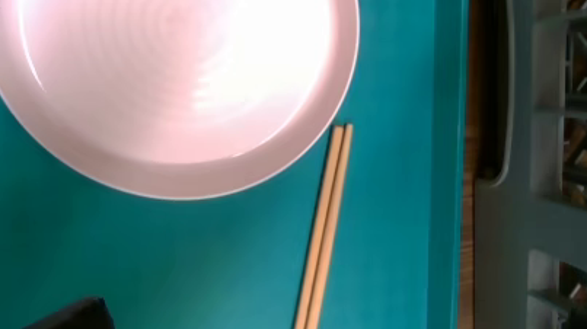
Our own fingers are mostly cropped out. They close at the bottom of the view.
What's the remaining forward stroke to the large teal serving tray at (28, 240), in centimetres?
13.3 centimetres
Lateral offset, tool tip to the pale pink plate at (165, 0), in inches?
3.6 inches left
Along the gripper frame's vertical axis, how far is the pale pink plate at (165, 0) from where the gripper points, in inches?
1.4 inches up
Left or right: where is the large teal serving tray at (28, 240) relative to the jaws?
left
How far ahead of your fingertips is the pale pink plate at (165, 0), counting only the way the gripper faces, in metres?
0.190 metres
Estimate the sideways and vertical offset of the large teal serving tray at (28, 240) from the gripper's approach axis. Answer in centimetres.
16.5 centimetres left, 7.8 centimetres down
